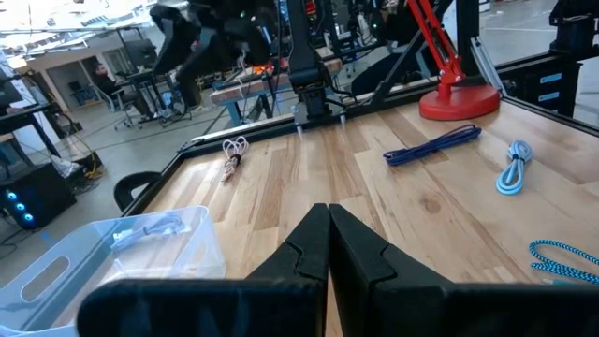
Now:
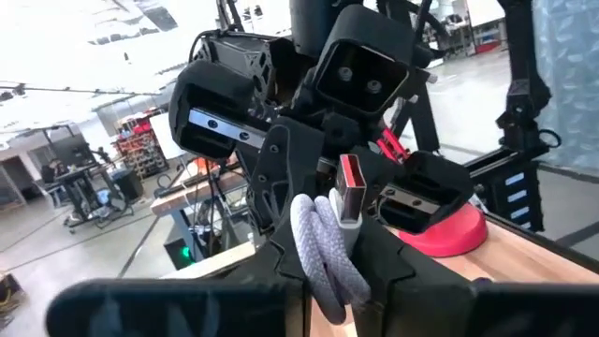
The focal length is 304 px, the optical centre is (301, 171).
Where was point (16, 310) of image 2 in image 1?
[100, 179]
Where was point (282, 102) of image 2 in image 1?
out of view
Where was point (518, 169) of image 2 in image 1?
[557, 70]
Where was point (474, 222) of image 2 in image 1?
[488, 96]
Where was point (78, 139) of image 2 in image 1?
[146, 43]
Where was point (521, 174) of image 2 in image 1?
[559, 74]
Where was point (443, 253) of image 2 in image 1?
[451, 117]
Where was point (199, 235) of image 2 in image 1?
hidden
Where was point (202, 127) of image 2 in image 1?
moved
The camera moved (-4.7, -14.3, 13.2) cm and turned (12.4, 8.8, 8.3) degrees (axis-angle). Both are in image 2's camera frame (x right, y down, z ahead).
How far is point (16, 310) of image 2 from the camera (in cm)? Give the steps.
In image 1: (100, 179)
Lens distortion: small
Corrected for the turn = (100, 179) rotated by (-12.4, -8.8, -8.3) degrees = (23, 290)
Disparity in y = 290 - 310 = -20 px
Pixels from centre = 290 - 171 = 119 px
Depth = (focal length * move down - pixels from centre * move ahead) / disparity = (304 * (-14.3) - 119 * 13.2) / (-20) = (-4347.2 - 1570.8) / (-20) = -5918 / (-20) = 295.9 cm
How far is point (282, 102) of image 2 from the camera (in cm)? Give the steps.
In image 1: out of view, so can't triangulate
Depth by eye ~ 28.4 cm
